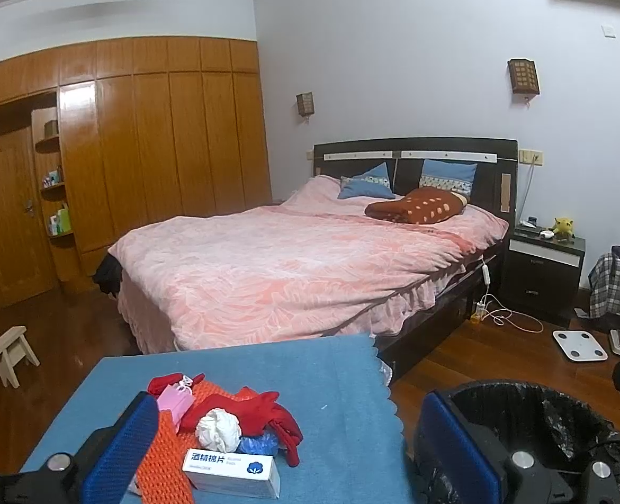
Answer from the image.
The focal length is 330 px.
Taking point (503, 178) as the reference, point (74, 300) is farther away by 54 cm.
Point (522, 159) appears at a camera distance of 176 cm.
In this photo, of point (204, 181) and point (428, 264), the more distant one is point (204, 181).
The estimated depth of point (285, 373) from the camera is 54 cm.
